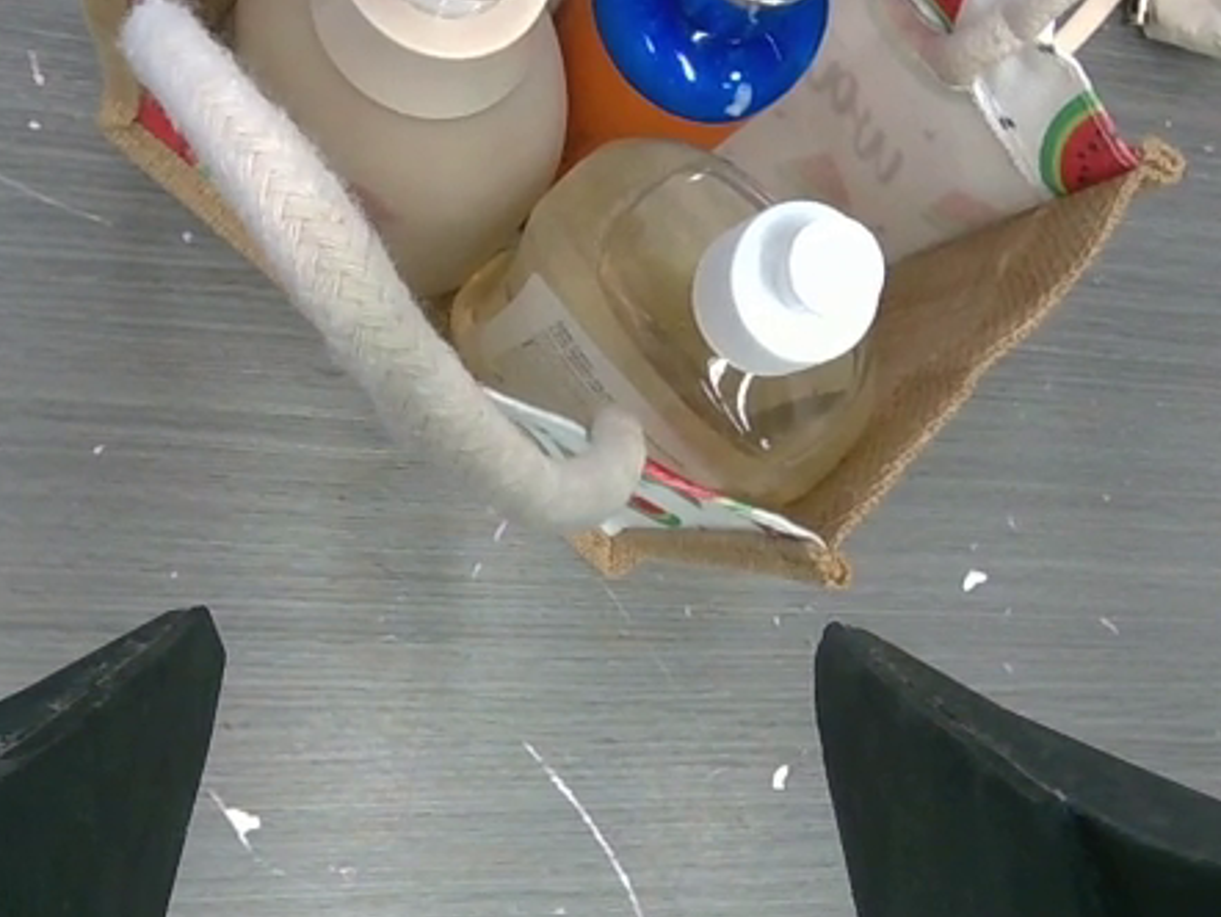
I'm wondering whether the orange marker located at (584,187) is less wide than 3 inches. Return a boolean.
I can't answer that: there isn't an orange marker in the photo.
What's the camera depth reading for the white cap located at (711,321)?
8 inches
